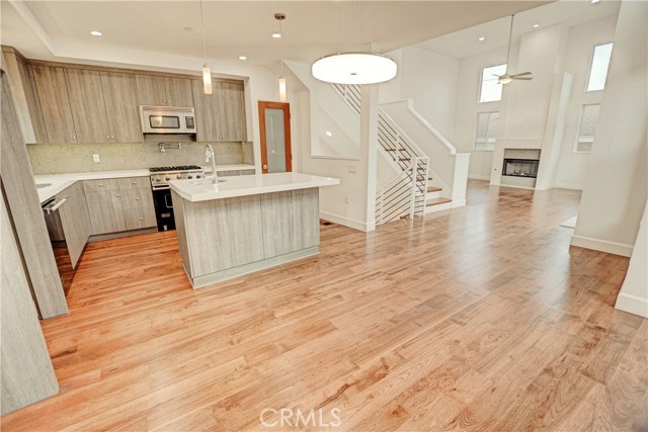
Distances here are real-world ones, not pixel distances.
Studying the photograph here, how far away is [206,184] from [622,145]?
14.9 feet

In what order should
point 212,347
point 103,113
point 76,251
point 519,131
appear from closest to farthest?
point 212,347 → point 76,251 → point 103,113 → point 519,131

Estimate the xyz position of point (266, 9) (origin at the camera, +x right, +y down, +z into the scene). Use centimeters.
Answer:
(-56, -204, 293)

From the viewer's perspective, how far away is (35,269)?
2.27 m

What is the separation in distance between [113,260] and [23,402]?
7.31 feet

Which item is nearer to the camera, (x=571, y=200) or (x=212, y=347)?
(x=212, y=347)

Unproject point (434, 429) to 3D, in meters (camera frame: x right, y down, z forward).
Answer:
(0.54, 1.04, 1.44)

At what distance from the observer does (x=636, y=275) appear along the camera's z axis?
2344 mm

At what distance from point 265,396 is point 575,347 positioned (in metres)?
2.04

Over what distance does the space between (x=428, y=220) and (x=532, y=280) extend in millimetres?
2479

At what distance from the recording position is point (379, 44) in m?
4.00

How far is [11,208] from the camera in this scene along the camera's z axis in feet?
6.88

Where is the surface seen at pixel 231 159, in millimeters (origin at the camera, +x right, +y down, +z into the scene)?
(-1760, -1077, 5641)

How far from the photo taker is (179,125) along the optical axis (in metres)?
4.73

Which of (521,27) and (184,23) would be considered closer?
(184,23)

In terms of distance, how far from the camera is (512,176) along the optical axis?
9.03 metres

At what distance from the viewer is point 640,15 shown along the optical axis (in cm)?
314

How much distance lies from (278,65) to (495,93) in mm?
8138

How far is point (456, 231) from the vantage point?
4.63 metres

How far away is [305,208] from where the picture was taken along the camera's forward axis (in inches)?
134

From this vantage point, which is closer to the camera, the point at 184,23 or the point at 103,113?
the point at 184,23

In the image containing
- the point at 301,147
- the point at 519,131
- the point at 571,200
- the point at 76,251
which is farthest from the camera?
the point at 519,131

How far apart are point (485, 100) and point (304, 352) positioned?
35.4 feet
